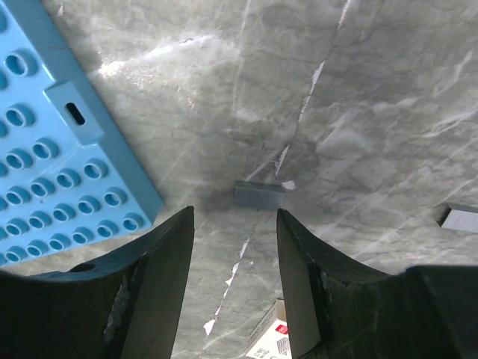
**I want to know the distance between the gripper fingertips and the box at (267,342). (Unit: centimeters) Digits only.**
10.9

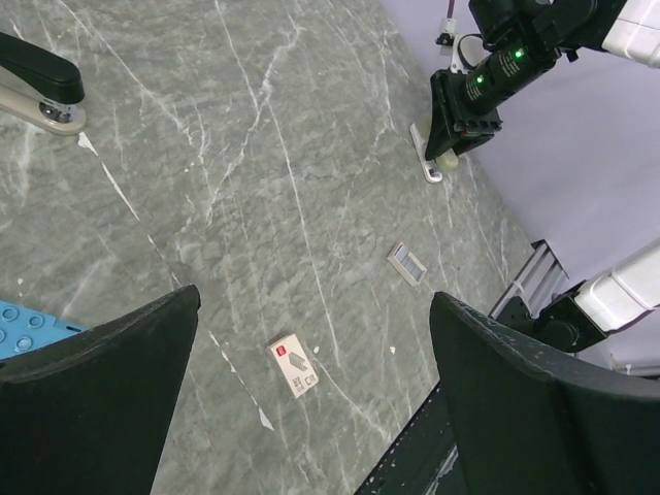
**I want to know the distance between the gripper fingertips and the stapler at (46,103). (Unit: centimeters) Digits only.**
33.5

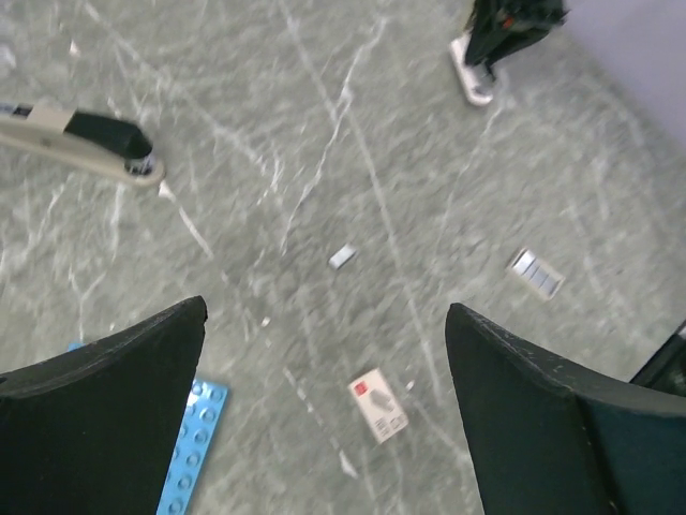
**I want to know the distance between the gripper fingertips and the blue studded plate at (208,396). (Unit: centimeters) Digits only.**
22.3

